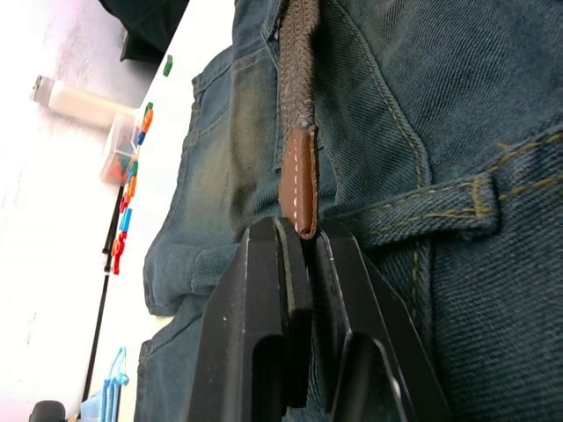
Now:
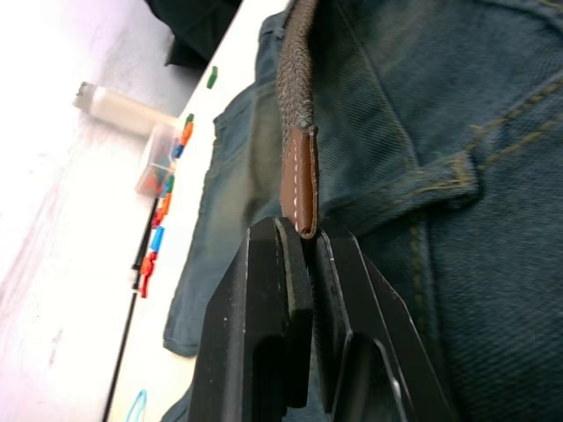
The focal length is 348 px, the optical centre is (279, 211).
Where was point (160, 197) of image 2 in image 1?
[125, 183]
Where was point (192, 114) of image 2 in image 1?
[151, 103]
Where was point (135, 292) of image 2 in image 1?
[107, 274]
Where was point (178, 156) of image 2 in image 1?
[140, 143]
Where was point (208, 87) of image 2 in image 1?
[165, 75]
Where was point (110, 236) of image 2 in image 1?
[78, 224]
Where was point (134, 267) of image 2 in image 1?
[104, 251]
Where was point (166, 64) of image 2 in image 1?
[122, 59]
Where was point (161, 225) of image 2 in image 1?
[128, 207]
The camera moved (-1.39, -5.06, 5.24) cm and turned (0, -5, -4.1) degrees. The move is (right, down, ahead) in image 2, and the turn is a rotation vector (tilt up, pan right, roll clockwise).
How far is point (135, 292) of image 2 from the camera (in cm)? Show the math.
In image 1: (107, 274)
Lens distortion: small
Without the rotation = (107, 274) rotated by (0, 5, 4.1) degrees = (139, 261)
Parallax in y = 261 - 292 = -31 px
Pixels from centre = 261 - 211 = 50 px
Depth = (focal length · move down - pixels from centre · move ahead) / parallax = (348 · (-5.06) - 50 · 5.24) / (-31) = (-1760.88 - 262) / (-31) = -2022.88 / (-31) = 65.3 cm
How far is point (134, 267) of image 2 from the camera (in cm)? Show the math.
In image 1: (104, 251)
Lens distortion: small
Without the rotation = (104, 251) rotated by (0, 5, 4.1) degrees = (138, 238)
Parallax in y = 238 - 267 = -29 px
Pixels from centre = 238 - 211 = 27 px
Depth = (focal length · move down - pixels from centre · move ahead) / parallax = (348 · (-5.06) - 27 · 5.24) / (-29) = (-1760.88 - 141.48) / (-29) = -1902.36 / (-29) = 65.6 cm
